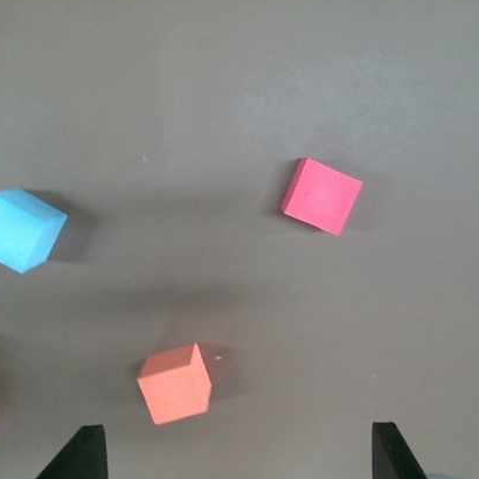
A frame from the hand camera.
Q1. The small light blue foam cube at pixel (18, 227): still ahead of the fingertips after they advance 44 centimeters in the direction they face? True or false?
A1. False

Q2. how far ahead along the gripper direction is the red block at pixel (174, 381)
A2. 0.325 meters

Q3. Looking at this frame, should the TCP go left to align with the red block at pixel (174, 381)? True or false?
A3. True

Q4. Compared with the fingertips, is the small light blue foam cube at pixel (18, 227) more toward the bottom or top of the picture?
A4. Top

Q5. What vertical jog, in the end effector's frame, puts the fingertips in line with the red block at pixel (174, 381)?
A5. Down by 0.104 meters

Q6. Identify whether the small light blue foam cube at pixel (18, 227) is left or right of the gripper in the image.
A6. Left

